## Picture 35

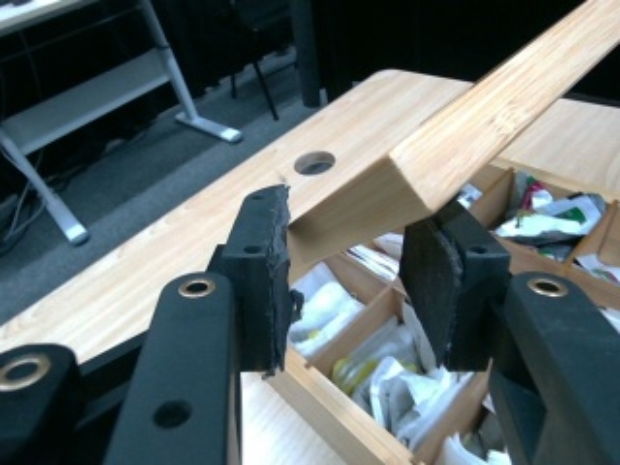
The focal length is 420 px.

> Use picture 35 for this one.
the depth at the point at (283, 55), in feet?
8.4
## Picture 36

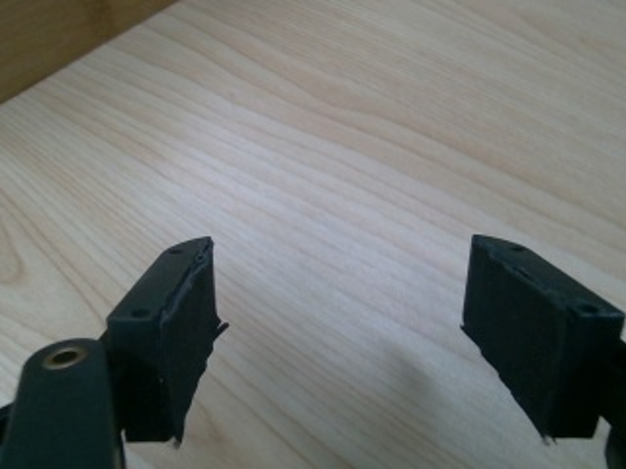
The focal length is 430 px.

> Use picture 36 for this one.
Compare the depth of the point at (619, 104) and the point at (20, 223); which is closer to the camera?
point at (20, 223)
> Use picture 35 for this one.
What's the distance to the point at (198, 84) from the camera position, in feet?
7.6
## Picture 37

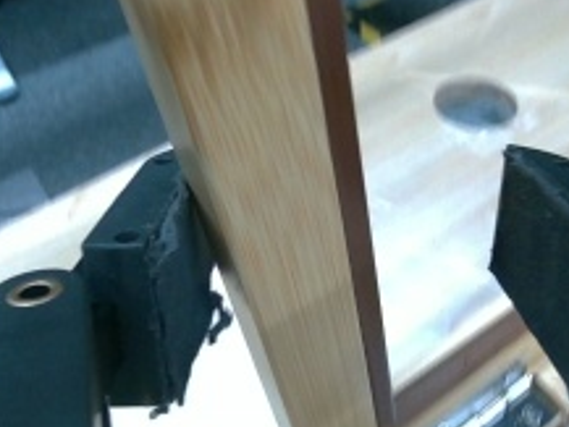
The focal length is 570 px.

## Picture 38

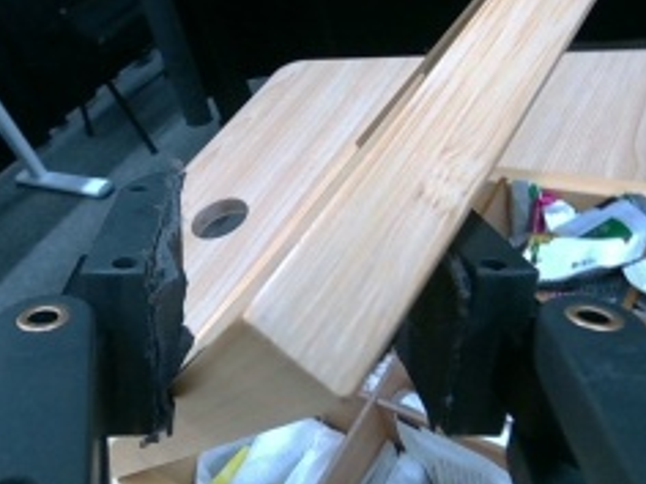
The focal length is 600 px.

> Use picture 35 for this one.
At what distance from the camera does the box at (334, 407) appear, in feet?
0.7
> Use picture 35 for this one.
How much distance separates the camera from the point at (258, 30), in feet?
5.9
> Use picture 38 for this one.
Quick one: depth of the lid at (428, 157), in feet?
0.3
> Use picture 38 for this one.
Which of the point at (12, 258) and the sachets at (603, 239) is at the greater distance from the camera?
point at (12, 258)
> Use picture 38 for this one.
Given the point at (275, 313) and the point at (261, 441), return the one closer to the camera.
point at (275, 313)
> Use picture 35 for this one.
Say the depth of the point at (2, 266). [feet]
5.2
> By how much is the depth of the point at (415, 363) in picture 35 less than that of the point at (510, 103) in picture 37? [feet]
0.3
